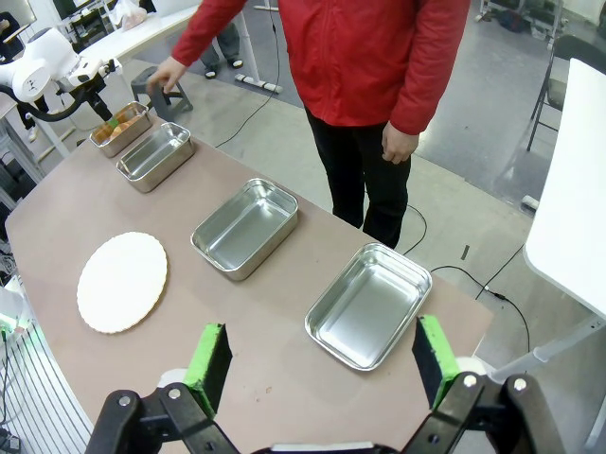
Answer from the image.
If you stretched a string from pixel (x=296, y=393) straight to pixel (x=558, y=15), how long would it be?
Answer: 458 cm.
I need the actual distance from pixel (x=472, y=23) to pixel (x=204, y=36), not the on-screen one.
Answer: 371 cm.
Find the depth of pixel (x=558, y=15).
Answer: 255 cm.
